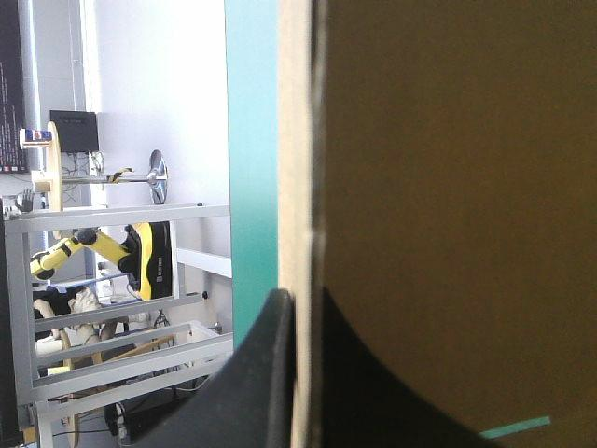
**Question:** Let me check the distance from point x=184, y=175 to point x=173, y=16.
a: 1.20 m b: 2.01 m c: 0.43 m d: 0.72 m
**Answer:** a

**Question:** Which is closer to the camera if you compare point x=231, y=19 and point x=75, y=105?
a: point x=75, y=105 b: point x=231, y=19
**Answer:** b

**Question:** Please compute the straight-line distance between point x=75, y=105 and point x=254, y=199.
a: 5.01 m b: 7.53 m
**Answer:** a

**Question:** Point x=184, y=175: how much farther than point x=254, y=199?
a: 1.53 m b: 2.95 m c: 5.70 m
**Answer:** b

**Question:** closer one? point x=31, y=87 / point x=173, y=16
a: point x=173, y=16 b: point x=31, y=87
**Answer:** a

**Question:** How far into the scene is point x=387, y=424, counting from the camera?
a: 0.12 m b: 0.06 m
**Answer:** b

